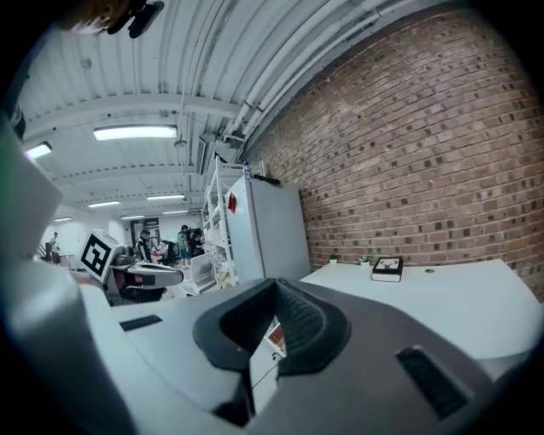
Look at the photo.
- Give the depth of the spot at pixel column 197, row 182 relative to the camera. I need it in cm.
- 363.2 cm
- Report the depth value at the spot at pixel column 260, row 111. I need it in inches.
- 49.2 in
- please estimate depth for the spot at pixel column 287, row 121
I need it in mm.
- 1257 mm
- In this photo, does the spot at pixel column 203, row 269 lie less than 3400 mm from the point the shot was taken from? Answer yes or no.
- yes
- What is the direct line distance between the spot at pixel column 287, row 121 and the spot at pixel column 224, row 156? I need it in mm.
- 1364 mm
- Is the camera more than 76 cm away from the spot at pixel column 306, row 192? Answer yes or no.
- yes
